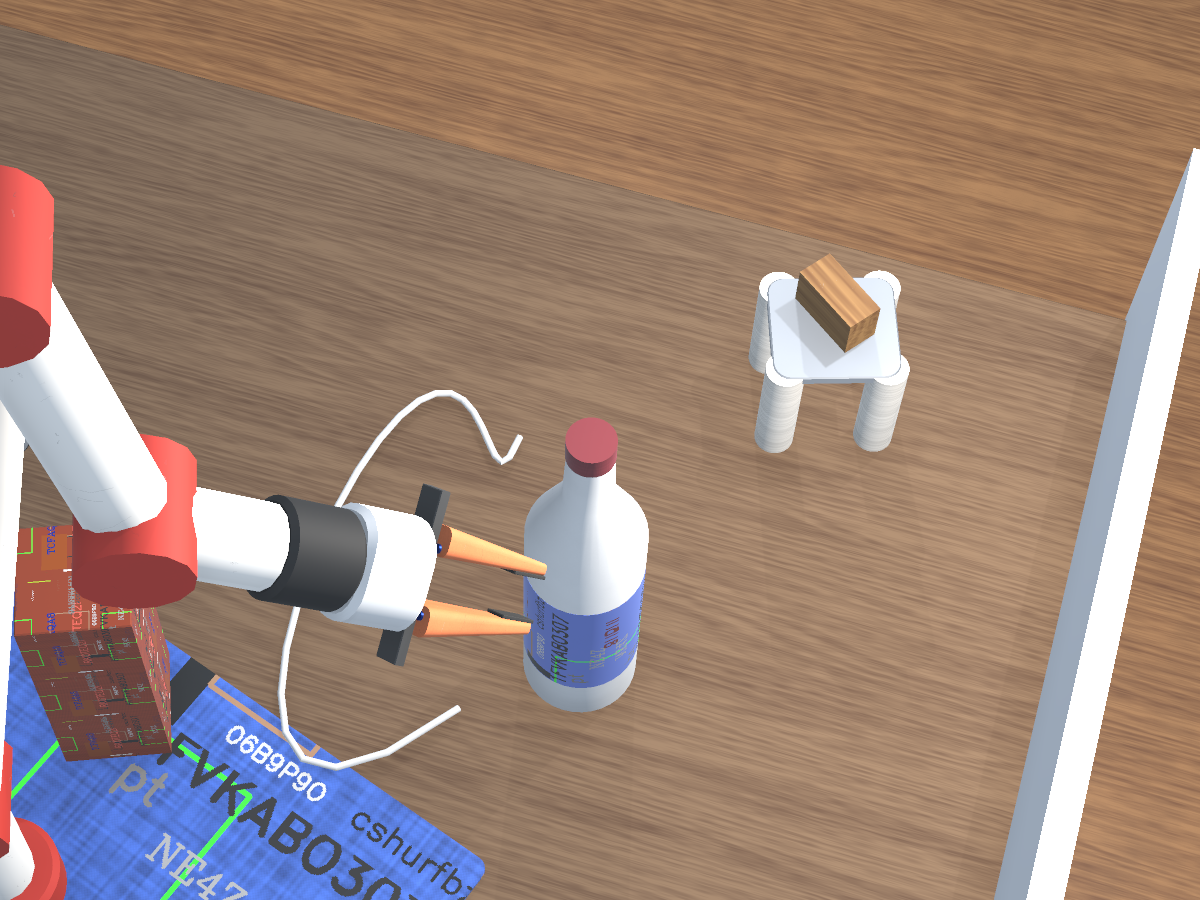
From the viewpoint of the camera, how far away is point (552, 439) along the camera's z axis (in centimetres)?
174.9

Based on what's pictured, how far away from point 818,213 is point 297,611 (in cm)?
132.4

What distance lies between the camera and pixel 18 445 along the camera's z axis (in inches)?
42.18

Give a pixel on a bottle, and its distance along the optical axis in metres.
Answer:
(585, 577), 1.480 metres

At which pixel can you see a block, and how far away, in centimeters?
(837,303), 166.3 centimeters

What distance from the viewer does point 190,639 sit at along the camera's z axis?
1665mm

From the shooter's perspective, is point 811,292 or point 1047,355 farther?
point 1047,355

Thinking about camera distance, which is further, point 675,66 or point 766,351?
point 675,66

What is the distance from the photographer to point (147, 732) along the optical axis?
1.588 m

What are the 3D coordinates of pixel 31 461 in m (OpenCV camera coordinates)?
(-0.398, 0.008, 1.728)

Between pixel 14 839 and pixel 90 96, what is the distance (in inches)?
25.34

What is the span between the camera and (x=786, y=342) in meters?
1.685

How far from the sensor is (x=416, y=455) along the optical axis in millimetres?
1740

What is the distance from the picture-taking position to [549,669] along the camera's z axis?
1.602 metres

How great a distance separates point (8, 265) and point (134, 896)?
728mm

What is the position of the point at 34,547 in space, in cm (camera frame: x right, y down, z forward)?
(-33.8, 5.8, 147.5)

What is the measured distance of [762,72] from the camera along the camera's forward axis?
2951mm

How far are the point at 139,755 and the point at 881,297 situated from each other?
58.9 centimetres

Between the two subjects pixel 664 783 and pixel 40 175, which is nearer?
pixel 664 783
